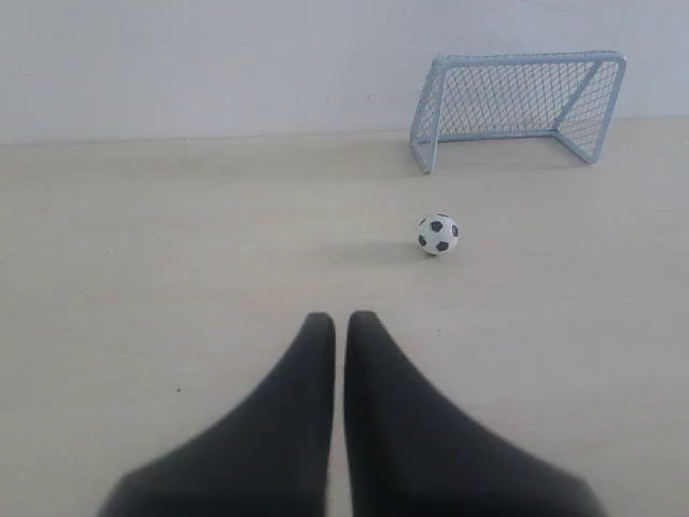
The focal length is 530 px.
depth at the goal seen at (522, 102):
67.8 cm
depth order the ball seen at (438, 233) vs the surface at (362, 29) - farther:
The surface at (362, 29)
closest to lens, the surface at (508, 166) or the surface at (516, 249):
The surface at (516, 249)
